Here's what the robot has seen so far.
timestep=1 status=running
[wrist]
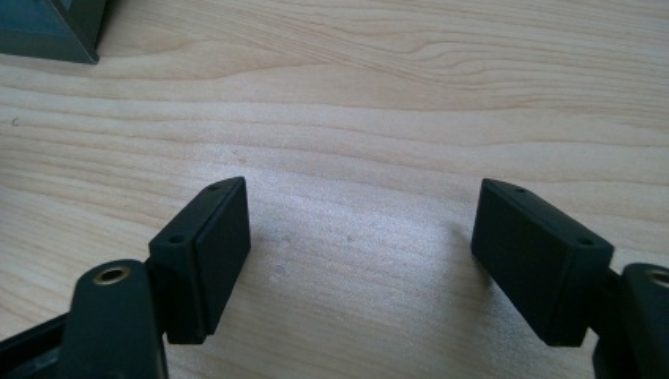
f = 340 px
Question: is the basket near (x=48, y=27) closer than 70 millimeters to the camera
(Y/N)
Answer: N

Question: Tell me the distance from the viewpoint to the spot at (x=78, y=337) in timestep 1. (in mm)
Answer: 48 millimeters

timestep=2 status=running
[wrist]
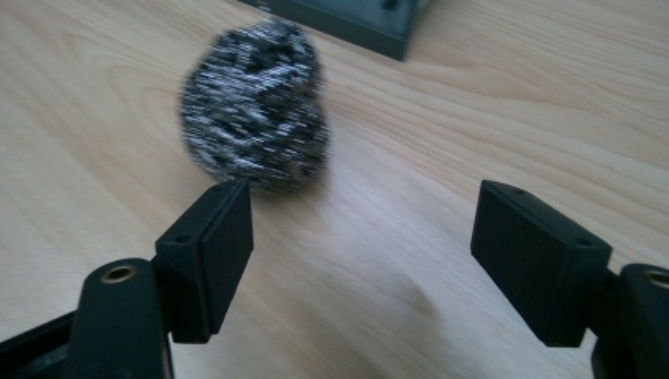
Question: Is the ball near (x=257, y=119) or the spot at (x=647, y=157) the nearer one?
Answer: The ball near (x=257, y=119)

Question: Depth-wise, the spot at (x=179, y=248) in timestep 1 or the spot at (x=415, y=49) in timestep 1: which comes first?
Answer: The spot at (x=179, y=248) in timestep 1

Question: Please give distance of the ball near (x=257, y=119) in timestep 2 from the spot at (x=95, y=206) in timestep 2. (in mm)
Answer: 87 millimeters

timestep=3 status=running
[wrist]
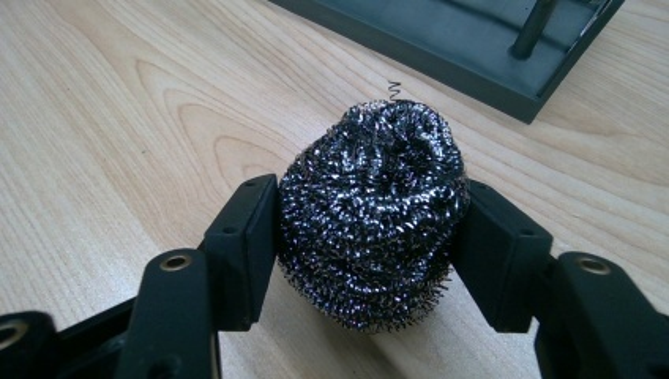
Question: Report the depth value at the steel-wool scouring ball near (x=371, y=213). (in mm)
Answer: 79 millimeters

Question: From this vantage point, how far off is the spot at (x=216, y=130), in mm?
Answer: 159 millimeters

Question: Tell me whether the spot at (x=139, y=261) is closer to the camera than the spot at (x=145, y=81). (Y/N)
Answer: Y

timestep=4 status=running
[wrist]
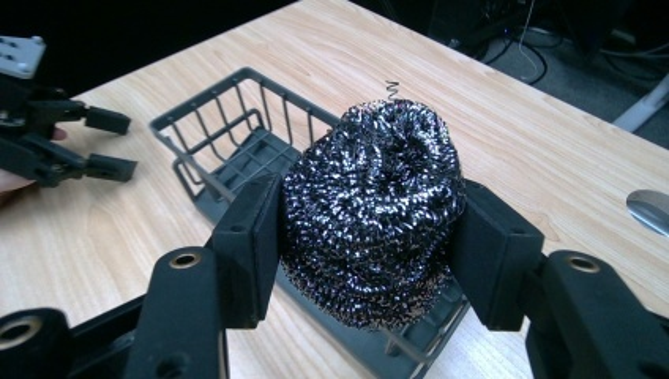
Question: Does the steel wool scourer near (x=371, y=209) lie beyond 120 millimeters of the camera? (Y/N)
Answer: N

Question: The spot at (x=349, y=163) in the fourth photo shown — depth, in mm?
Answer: 90 millimeters

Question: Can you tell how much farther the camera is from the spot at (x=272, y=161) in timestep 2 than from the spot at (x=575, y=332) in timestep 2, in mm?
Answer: 53 millimeters

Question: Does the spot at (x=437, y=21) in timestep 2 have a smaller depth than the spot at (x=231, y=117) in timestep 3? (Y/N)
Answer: N

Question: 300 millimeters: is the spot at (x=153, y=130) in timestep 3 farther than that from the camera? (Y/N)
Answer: N

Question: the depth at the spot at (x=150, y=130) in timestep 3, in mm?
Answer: 161 millimeters

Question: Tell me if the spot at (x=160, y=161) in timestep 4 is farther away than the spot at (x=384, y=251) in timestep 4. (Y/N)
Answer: Y

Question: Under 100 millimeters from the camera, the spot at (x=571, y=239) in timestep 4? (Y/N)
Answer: N

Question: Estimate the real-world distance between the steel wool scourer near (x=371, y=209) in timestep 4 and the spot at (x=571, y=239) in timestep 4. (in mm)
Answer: 280 millimeters

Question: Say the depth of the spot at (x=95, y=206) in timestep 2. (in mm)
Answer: 144 millimeters

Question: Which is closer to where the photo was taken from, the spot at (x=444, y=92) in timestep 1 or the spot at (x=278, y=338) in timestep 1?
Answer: The spot at (x=278, y=338) in timestep 1

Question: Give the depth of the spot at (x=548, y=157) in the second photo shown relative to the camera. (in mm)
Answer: 156 millimeters

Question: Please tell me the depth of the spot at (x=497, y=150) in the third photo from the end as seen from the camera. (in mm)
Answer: 159 millimeters

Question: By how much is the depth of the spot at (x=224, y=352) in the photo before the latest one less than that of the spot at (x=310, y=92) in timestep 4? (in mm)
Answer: 306 millimeters

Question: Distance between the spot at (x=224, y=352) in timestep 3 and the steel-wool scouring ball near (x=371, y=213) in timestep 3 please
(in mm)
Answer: 74 millimeters

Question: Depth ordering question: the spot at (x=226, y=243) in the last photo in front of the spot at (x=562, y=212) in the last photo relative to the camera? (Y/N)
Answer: Y

